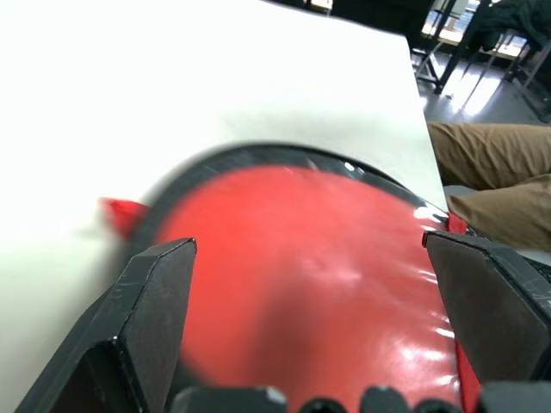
Farther one, the surface at (273,180) or the surface at (251,122)? Answer in JSON.
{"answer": "surface at (251,122)"}
Farther one, the surface at (223,170) or the surface at (359,176)? Answer in JSON.
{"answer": "surface at (359,176)"}
Farther one, the surface at (363,149) or the surface at (488,217)? Answer in JSON.
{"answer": "surface at (488,217)"}
Depth of the surface at (228,137) from the viewer? Give it in cm. Answer in JSON.
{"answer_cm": 25.7}
